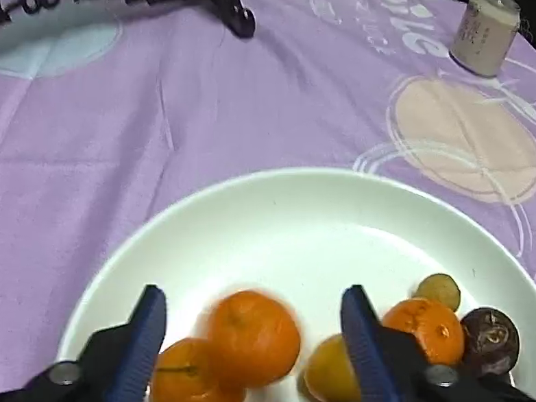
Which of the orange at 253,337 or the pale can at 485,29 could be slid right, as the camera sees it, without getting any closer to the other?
the pale can
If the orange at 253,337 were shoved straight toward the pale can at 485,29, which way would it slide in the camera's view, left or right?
right
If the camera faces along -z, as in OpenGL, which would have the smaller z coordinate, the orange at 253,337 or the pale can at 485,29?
the pale can
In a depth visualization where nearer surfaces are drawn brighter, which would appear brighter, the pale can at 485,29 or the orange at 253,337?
the orange
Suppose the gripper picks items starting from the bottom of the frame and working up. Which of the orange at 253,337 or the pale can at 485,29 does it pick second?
the pale can
